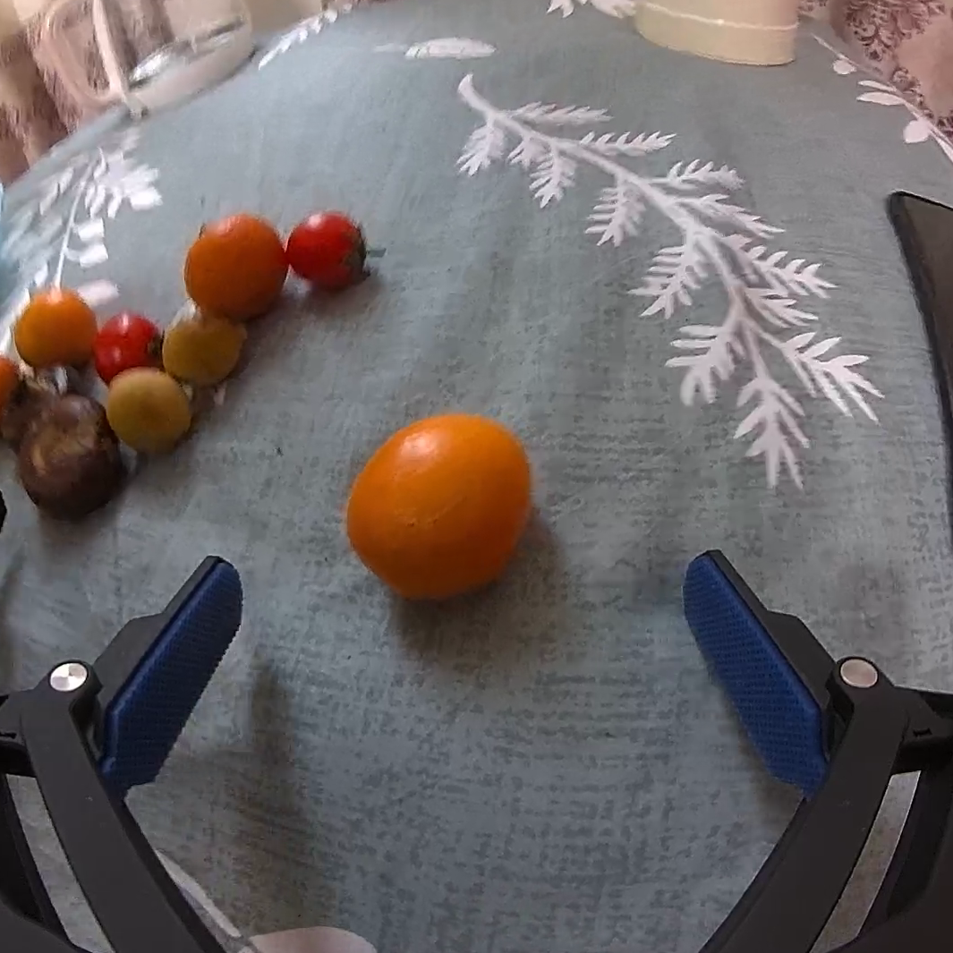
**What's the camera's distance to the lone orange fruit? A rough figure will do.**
around 0.10 m

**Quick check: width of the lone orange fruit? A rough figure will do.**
around 0.04 m

